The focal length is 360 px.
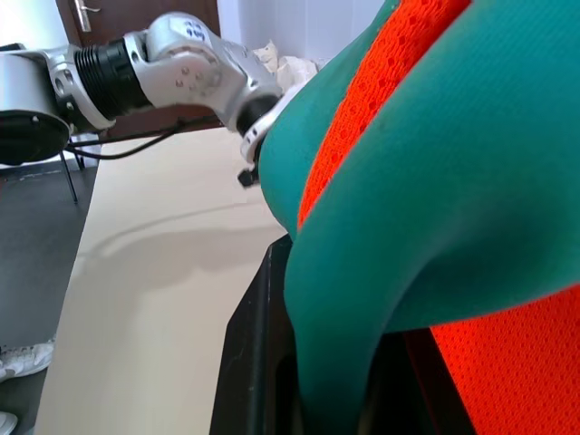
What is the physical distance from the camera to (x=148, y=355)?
0.270 m

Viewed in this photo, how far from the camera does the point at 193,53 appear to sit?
0.902ft

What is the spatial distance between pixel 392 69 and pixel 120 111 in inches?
11.39

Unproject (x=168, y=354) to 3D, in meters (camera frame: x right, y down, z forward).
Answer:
(-0.089, 0.105, 0.270)

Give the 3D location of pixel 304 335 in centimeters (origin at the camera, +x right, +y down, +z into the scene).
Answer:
(0.3, 1.9, 5.8)

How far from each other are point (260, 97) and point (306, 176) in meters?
0.256

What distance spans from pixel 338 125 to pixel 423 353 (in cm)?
4.2

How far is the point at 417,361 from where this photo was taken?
0.196 feet

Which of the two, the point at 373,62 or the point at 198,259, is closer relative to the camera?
the point at 373,62

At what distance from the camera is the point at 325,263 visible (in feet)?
0.187

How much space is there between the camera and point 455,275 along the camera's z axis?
0.060m

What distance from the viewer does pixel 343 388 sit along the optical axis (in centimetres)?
5.8

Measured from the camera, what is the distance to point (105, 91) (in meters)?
0.279

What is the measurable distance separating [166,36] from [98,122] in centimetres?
9.0

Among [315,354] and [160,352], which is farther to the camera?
[160,352]

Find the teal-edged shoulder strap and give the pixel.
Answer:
(363, 272)

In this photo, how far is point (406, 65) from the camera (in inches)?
2.25

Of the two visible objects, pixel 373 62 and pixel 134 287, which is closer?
pixel 373 62
